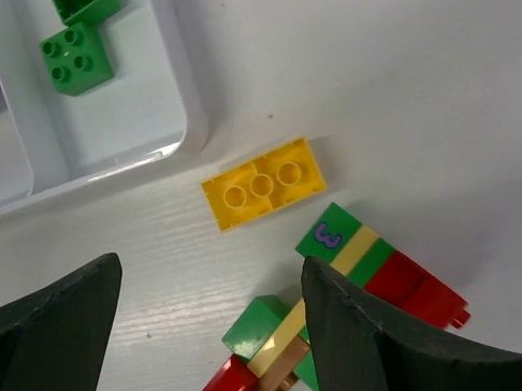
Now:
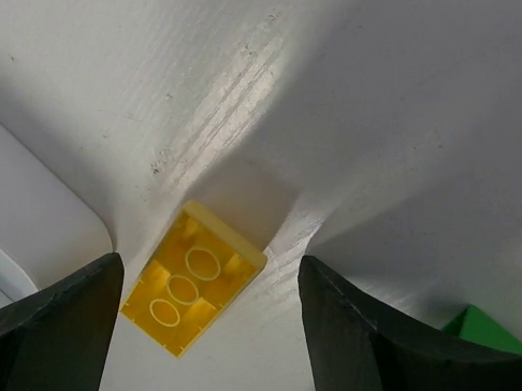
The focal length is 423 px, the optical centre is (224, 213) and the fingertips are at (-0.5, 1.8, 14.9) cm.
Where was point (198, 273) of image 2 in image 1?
[279, 178]
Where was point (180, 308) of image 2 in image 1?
[249, 197]
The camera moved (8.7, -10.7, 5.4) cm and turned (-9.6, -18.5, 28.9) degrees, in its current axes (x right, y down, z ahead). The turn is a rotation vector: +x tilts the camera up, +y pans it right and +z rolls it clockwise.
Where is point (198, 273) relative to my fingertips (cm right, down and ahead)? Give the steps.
In image 1: (279, 178)
Lens distortion: small
Without the rotation = (279, 178) rotated by (9.6, 18.5, -28.9) degrees = (381, 38)
Parallax in y = 38 - 273 = -235 px
Pixels from centre = 38 - 213 = -175 px
Depth = (focal length * move down - pixels from centre * move ahead) / parallax = (423 * (-10.7) - (-175) * 5.4) / (-235) = (-4526.1 - (-945)) / (-235) = -3581.1 / (-235) = 15.2 cm
Right of the camera = (x - centre x) * depth / focal length = (198 - 224) * 15.2 / 423 = -0.9 cm
Down from the camera = (y - centre y) * depth / focal length = (273 - 213) * 15.2 / 423 = 2.2 cm
Offset = (right, down, depth) - fingertips = (-0.9, 2.2, 15.2) - (-0.5, 1.8, 14.9) = (-0.4, 0.4, 0.3) cm
Would closing now pinch that exact spot? yes
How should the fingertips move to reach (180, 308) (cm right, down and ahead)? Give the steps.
In image 1: (249, 197)
Lens distortion: small
Without the rotation = (249, 197) rotated by (9.6, 18.5, -28.9) degrees = (359, 76)
Parallax in y = 76 - 308 = -232 px
Pixels from centre = 76 - 213 = -137 px
Depth = (focal length * move down - pixels from centre * move ahead) / parallax = (423 * (-10.7) - (-137) * 5.4) / (-232) = (-4526.1 - (-739.8)) / (-232) = -3786.3 / (-232) = 16.3 cm
Right of the camera = (x - centre x) * depth / focal length = (180 - 224) * 16.3 / 423 = -1.7 cm
Down from the camera = (y - centre y) * depth / focal length = (308 - 213) * 16.3 / 423 = 3.7 cm
Offset = (right, down, depth) - fingertips = (-1.7, 3.7, 16.3) - (-0.5, 1.8, 14.9) = (-1.2, 1.9, 1.4) cm
Would closing now pinch that exact spot? no
